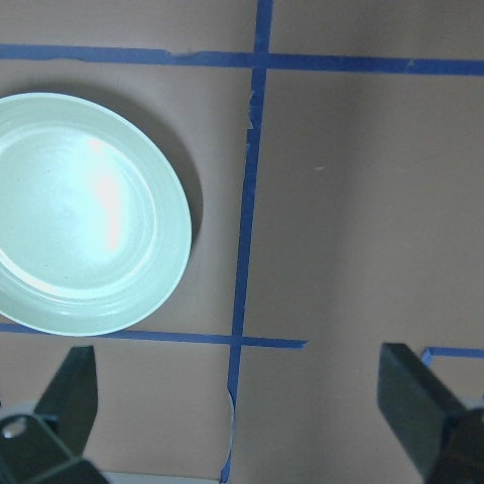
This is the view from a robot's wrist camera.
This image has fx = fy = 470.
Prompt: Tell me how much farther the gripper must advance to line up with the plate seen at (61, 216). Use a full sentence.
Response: Measured along the approach axis, the fingertips are short of the plate seen at (61, 216) by 21.3 centimeters.

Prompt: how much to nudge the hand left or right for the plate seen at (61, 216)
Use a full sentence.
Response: The left-right offset of the plate seen at (61, 216) with respect to the end effector is 12.7 centimeters left.

